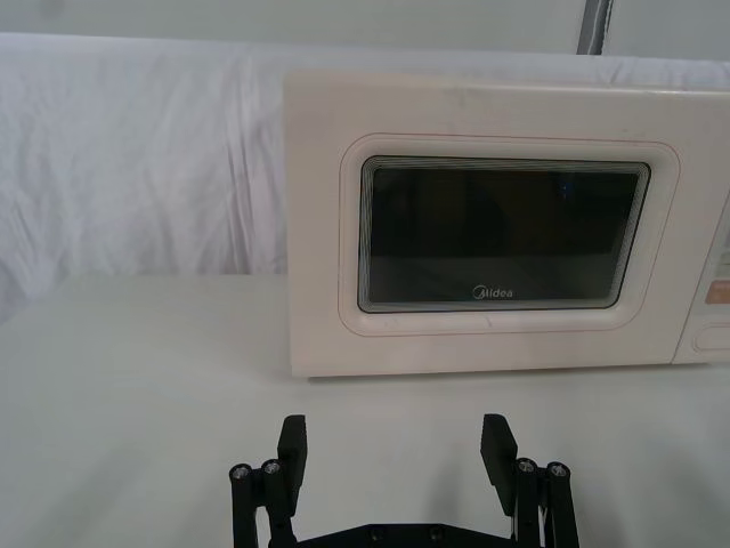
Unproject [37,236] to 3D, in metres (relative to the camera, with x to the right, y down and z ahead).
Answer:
(-0.477, -0.056, 0.646)

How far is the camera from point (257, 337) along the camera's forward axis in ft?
1.56

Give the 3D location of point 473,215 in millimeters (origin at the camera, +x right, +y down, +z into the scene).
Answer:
(83, -47, 353)

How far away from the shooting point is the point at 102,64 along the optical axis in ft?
1.91

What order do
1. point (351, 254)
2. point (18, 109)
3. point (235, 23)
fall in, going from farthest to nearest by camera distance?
1. point (235, 23)
2. point (18, 109)
3. point (351, 254)

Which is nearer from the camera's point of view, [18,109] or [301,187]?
[301,187]

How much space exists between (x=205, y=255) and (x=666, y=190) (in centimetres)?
58.5

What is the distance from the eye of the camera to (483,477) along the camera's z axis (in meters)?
0.31

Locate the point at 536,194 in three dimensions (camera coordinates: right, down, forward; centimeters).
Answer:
(13.2, -6.3, 35.2)

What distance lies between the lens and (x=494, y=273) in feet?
1.23

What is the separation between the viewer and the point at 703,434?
35.4 cm

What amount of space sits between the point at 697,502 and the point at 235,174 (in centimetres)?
61.2

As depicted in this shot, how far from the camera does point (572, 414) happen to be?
0.37m

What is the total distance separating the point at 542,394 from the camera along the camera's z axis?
1.286 feet

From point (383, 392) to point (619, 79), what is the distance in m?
0.59

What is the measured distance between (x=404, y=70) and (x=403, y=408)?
0.46 m

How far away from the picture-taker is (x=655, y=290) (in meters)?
0.39

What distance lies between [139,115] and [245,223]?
0.20 m

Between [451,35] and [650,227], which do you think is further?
[451,35]

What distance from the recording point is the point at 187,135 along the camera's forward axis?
24.37 inches

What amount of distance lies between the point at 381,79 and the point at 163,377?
1.036 ft

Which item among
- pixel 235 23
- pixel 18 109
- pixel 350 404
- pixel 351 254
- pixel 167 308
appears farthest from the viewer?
pixel 235 23

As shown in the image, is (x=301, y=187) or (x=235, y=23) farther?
(x=235, y=23)
